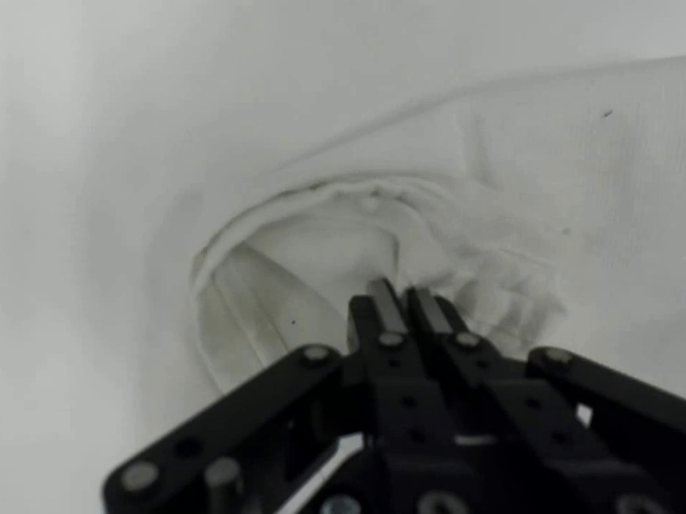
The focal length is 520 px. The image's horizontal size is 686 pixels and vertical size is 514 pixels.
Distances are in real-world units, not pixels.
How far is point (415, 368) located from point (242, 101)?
5.17 inches

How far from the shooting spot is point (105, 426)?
0.24 m

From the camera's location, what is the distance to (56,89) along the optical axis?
0.20 meters

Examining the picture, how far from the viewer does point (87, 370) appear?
23.7cm

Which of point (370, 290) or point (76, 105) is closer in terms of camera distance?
point (370, 290)

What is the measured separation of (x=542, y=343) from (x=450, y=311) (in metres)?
0.05

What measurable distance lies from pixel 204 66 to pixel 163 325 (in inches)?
4.39

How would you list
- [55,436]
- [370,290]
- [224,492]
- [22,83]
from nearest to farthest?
[224,492] < [370,290] < [22,83] < [55,436]

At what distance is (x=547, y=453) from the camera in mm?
89

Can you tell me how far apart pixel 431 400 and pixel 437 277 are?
0.09 metres

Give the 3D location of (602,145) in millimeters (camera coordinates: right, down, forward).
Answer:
(89, -39, 189)

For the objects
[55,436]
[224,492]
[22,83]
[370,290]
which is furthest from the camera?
[55,436]

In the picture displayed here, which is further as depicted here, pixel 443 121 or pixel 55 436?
pixel 55 436

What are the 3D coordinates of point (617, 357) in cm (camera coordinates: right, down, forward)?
(9.5, 3.5, 19.3)

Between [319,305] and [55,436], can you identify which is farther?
[55,436]

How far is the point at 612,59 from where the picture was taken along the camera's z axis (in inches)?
7.61

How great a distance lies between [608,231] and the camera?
19.1 cm

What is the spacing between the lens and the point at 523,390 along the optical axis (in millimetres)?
106

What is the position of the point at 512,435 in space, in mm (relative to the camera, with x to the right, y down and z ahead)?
(30, 32, 97)

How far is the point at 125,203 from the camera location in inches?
8.43

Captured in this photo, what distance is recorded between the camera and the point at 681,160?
18.6 cm

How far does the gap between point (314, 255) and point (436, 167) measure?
5.2 cm

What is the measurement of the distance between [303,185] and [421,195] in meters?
0.04
